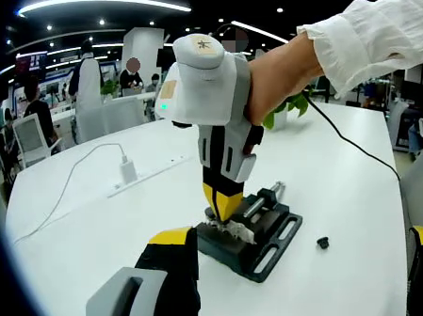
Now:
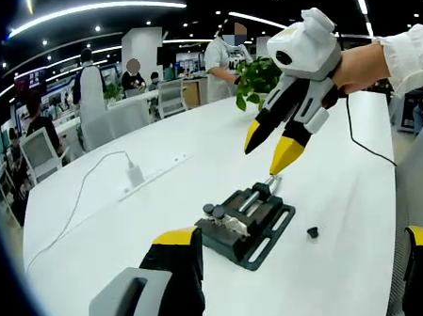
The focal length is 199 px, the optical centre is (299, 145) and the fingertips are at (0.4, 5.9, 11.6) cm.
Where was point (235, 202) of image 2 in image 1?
[239, 208]
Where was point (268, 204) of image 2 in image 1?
[275, 212]
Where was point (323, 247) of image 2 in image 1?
[334, 258]
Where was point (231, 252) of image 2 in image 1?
[235, 261]
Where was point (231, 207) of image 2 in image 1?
[235, 212]
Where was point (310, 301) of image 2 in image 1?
[319, 315]
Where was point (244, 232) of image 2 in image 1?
[250, 240]
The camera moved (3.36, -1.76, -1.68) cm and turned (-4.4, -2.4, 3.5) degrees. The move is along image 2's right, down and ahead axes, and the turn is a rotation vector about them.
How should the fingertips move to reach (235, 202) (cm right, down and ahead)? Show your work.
In image 1: (239, 208)
Lens distortion: too large to triangulate
Depth ≈ 33.8 cm
Right of the camera ≈ -11.7 cm
Down from the camera ≈ 10.4 cm
From the fingertips = (right, down, depth) - fingertips = (-11.7, 10.4, 33.8) - (0.4, 5.9, 11.6) = (-12.1, 4.5, 22.2) cm
Between the fingers? no
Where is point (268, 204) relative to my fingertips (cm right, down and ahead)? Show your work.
In image 1: (275, 212)
Lens distortion: small
With the camera's turn undone = (275, 212) rotated by (4.4, 2.4, -3.5) degrees = (287, 196)
Shift in x = 287 - 268 = 19 px
Pixels from centre = 287 - 299 = -12 px
Depth = (focal length * move right - pixels from centre * move ahead) / shift = (199 * 3.36 - (-12) * (-1.68)) / 19 = (668.64 - 20.16) / 19 = 648.48 / 19 = 34.1 cm
Right of the camera ≈ -5.5 cm
Down from the camera ≈ 10.5 cm
From the fingertips = (right, down, depth) - fingertips = (-5.5, 10.5, 34.1) - (0.4, 5.9, 11.6) = (-5.9, 4.6, 22.5) cm
Between the fingers? no
